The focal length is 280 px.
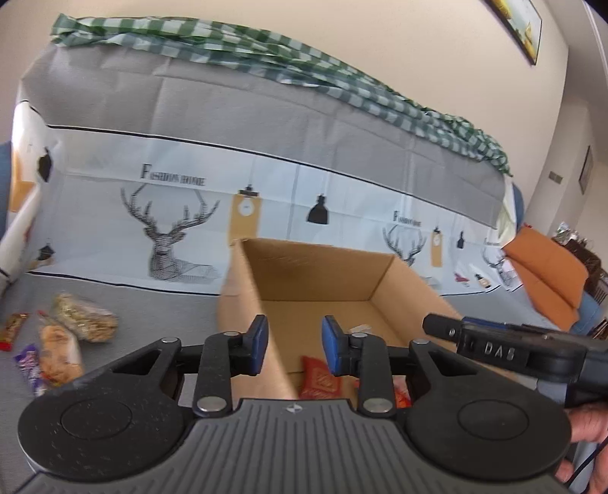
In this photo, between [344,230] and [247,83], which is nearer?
[247,83]

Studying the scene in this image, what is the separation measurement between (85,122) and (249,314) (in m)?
0.473

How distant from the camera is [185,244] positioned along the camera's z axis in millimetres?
495

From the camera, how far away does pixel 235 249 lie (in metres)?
0.330

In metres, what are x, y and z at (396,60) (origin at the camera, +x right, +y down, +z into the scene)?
(0.321, -0.619, 0.708)

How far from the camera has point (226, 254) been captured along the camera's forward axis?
0.527 m

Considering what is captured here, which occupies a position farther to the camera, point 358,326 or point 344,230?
point 344,230

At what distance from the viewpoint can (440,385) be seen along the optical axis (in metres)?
0.063

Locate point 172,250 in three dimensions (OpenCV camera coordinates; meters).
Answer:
(-0.224, -0.006, 0.477)

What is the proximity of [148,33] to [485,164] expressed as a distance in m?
1.161

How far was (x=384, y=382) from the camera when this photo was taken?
0.227ft

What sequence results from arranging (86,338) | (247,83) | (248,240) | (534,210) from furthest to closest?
(534,210) > (247,83) > (248,240) > (86,338)

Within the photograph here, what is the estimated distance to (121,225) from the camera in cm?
44.4

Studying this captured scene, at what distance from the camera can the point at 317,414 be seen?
0.187 feet

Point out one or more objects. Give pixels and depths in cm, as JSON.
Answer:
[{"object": "snack packets", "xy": [63, 342], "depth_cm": 20.3}]

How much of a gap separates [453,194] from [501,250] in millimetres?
498

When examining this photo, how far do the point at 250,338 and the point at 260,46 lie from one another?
568 millimetres

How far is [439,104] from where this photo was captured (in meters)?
0.824
